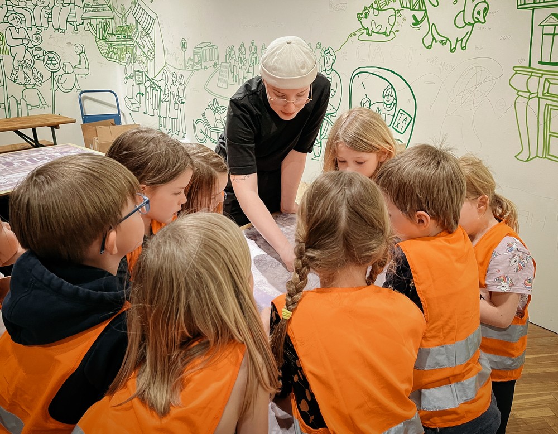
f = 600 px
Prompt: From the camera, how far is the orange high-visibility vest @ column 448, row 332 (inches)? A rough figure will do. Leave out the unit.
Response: 53

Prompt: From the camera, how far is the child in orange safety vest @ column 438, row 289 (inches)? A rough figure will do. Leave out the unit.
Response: 53

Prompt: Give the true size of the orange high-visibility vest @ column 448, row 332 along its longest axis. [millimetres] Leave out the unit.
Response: 438

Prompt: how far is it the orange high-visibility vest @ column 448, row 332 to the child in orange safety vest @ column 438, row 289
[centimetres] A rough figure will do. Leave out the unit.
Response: 10

